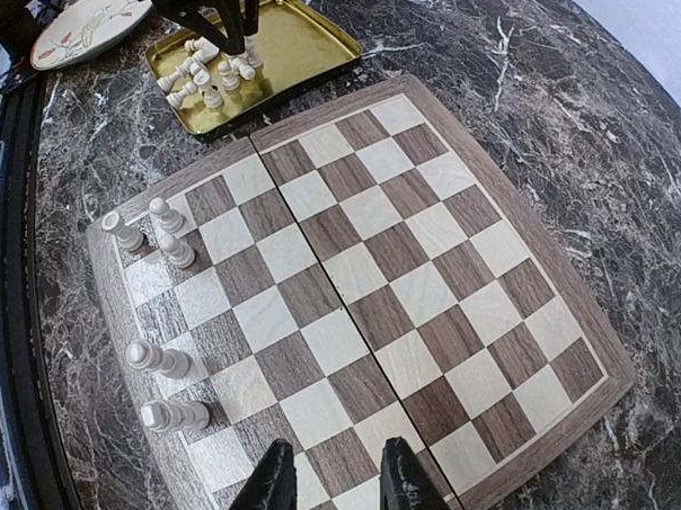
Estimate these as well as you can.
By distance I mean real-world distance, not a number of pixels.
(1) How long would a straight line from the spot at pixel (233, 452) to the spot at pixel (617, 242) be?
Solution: ~31.2 cm
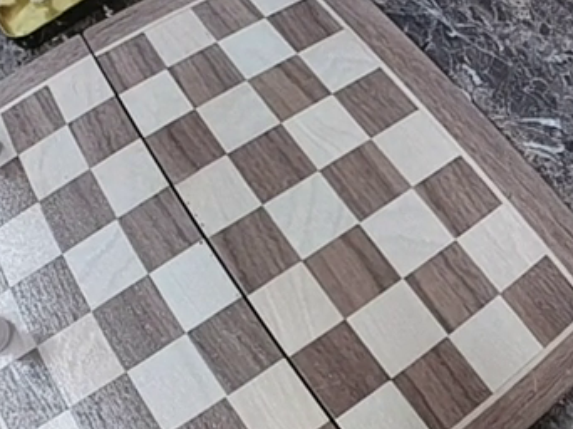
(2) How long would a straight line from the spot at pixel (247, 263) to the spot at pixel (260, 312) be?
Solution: ~2.2 cm
